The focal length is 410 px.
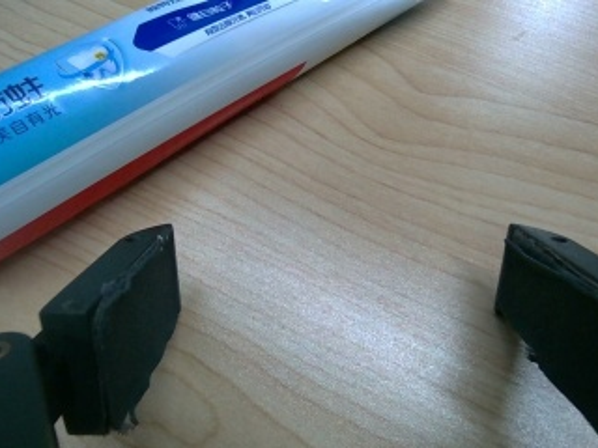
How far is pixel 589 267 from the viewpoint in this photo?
6.6 centimetres

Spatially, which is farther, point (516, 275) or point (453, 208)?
point (453, 208)

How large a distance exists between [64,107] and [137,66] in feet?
0.067

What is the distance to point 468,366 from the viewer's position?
97 millimetres

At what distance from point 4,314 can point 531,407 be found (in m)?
0.132

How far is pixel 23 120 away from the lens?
0.299ft

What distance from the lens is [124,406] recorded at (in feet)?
0.216

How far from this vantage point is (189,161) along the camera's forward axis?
0.127 metres

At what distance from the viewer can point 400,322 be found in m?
0.102

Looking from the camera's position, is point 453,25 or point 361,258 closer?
point 361,258

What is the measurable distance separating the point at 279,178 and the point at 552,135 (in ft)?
0.291

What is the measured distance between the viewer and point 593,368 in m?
0.062

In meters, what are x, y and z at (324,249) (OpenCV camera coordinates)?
(0.007, 0.007, 0.112)

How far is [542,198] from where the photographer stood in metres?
0.118

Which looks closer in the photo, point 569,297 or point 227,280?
point 569,297

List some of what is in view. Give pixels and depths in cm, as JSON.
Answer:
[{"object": "tube", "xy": [94, 103], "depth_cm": 9.8}]

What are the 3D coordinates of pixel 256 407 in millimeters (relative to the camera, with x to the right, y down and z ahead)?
(-10, 42, 93)
